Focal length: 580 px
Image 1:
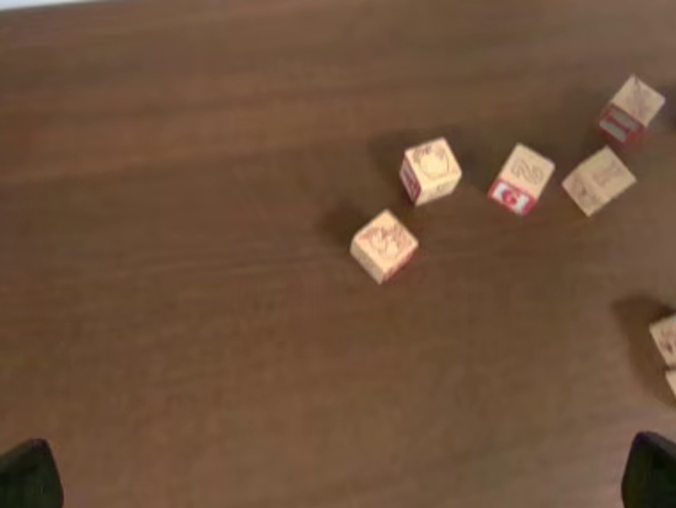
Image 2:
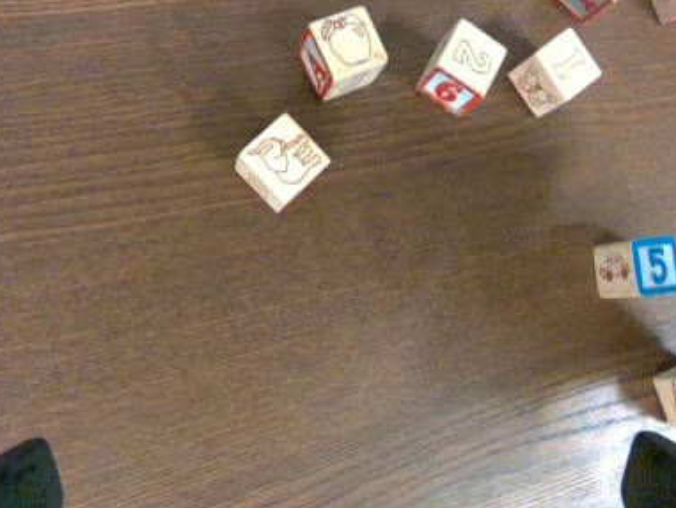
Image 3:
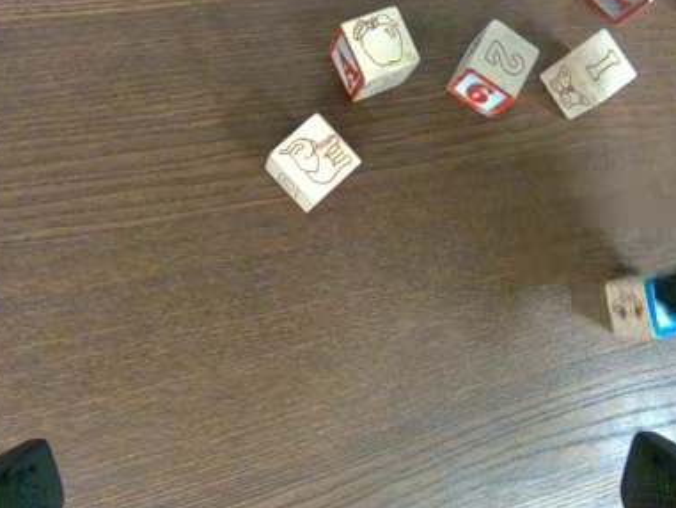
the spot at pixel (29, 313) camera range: 26 cm
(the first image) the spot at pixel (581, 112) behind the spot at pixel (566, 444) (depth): 8 cm
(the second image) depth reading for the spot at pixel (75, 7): 28 cm
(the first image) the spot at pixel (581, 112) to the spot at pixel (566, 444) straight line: 25 cm
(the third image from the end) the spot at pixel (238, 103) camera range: 43 cm
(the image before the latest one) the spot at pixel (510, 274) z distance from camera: 32 cm
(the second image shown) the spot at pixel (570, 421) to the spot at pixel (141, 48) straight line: 30 cm
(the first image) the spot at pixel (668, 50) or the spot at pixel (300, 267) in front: the spot at pixel (300, 267)
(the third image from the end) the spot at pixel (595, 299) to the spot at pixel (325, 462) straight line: 21 cm
